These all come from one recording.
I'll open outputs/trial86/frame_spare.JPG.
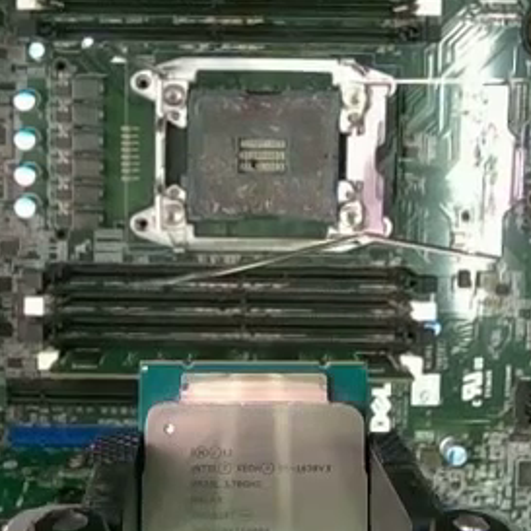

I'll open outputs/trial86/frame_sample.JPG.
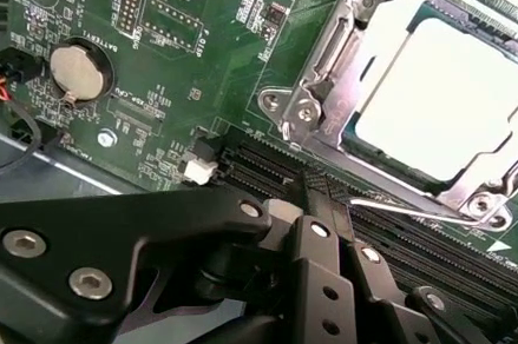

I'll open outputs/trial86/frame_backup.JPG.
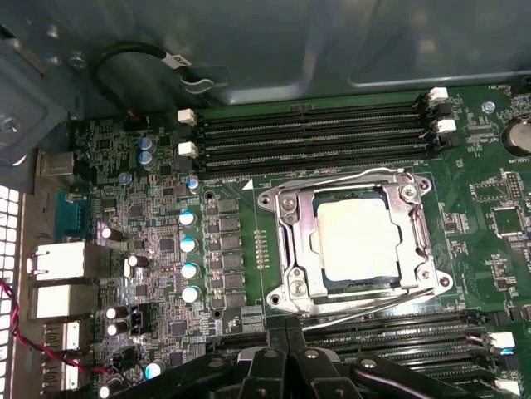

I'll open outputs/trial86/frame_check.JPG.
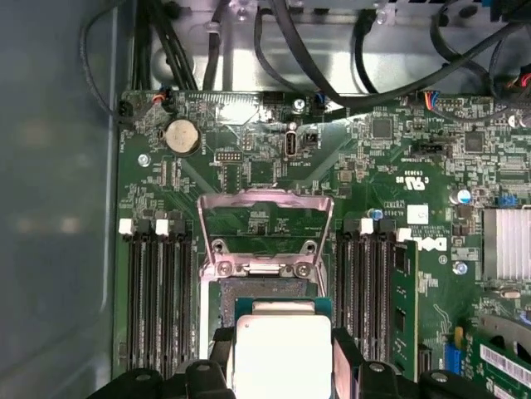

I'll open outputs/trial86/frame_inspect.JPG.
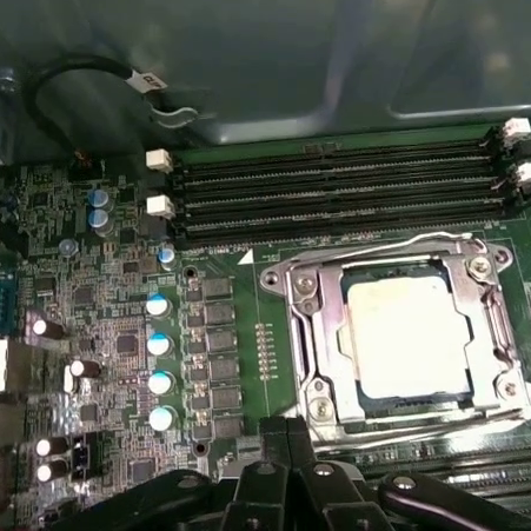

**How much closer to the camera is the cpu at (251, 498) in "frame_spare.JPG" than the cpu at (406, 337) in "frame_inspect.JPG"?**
2.5 centimetres

